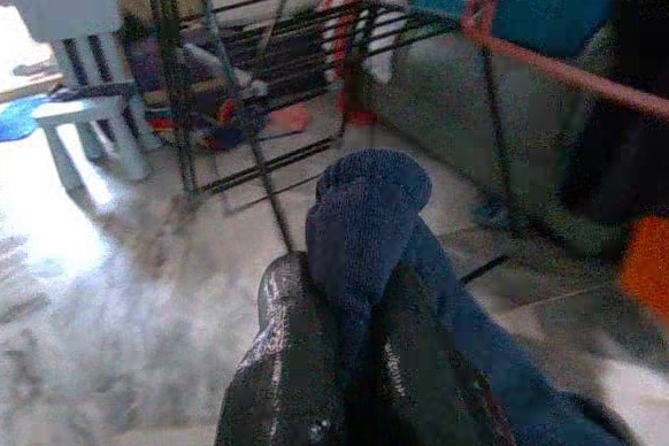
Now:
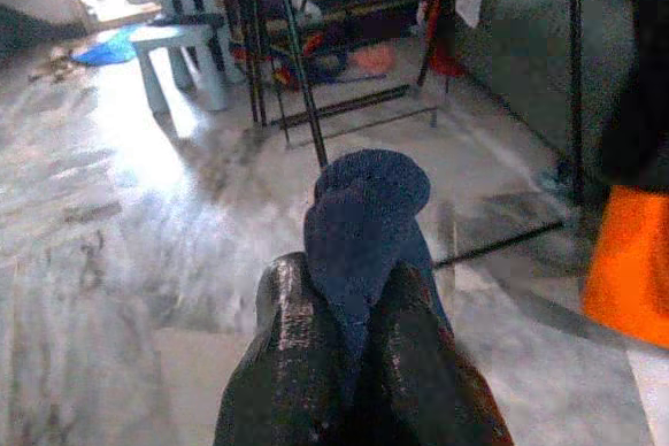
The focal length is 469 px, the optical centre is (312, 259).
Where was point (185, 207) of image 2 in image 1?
[124, 290]
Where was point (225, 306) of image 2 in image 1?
[193, 392]
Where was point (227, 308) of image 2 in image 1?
[195, 394]
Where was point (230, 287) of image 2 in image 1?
[194, 371]
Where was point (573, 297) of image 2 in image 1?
[532, 326]
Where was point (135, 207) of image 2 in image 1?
[65, 297]
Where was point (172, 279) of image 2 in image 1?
[126, 374]
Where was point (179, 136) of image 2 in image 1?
[101, 211]
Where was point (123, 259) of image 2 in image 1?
[62, 359]
